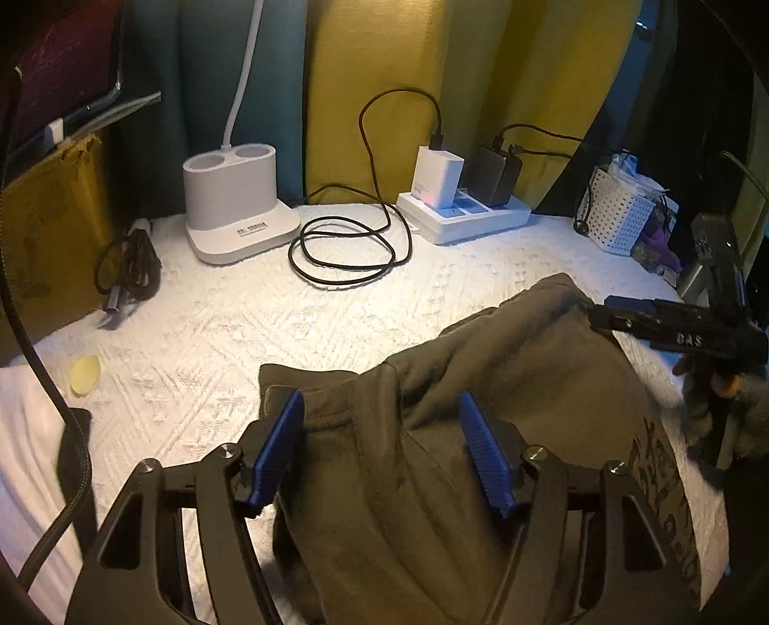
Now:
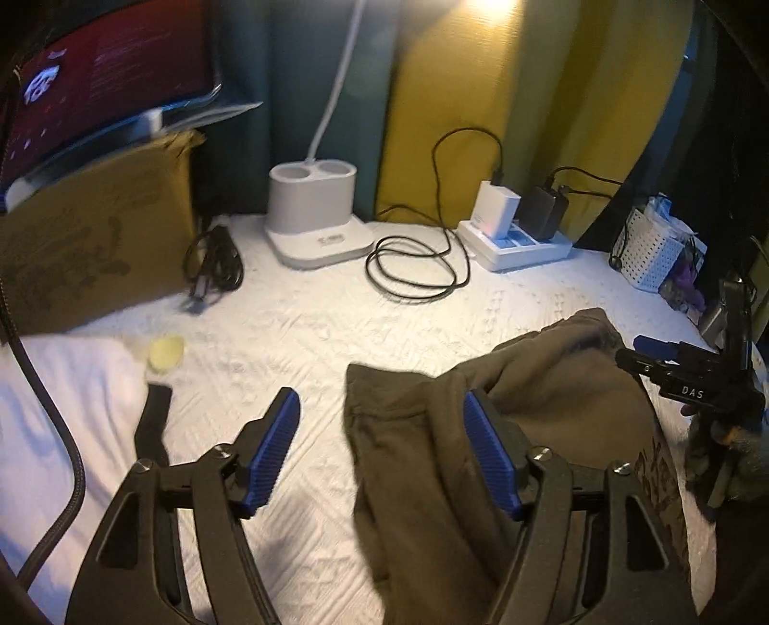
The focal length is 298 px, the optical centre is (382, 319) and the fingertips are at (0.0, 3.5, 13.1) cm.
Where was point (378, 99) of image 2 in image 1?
[294, 72]
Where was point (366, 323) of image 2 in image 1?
[287, 317]
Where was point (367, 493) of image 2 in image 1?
[286, 521]
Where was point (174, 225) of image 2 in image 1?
[83, 235]
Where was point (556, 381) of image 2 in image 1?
[522, 363]
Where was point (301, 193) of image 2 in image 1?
[216, 183]
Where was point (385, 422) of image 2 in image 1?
[310, 433]
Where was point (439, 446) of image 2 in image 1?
[366, 458]
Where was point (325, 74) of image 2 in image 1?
[234, 53]
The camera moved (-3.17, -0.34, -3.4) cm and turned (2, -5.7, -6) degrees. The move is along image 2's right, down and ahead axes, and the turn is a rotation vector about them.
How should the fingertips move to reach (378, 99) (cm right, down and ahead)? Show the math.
In image 1: (294, 72)
Lens distortion: too large to triangulate
Estimated depth ≈ 22.9 cm
Right of the camera ≈ -0.5 cm
Down from the camera ≈ -21.1 cm
From the fingertips = (right, down, depth) - fingertips = (-0.5, -21.1, 22.9) - (0.0, 3.5, 13.1) = (-0.5, -24.6, 9.8) cm
Would closing now pinch that exact spot? no
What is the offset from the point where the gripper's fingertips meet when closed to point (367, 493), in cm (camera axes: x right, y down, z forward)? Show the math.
In image 1: (286, 521)
Lens distortion: too large to triangulate
Estimated depth ≈ 13.3 cm
Right of the camera ≈ -0.8 cm
Down from the camera ≈ 8.9 cm
From the fingertips = (right, down, depth) - fingertips = (-0.8, 8.9, 13.3) - (0.0, 3.5, 13.1) = (-0.8, 5.4, 0.2) cm
Would closing now pinch that exact spot? no
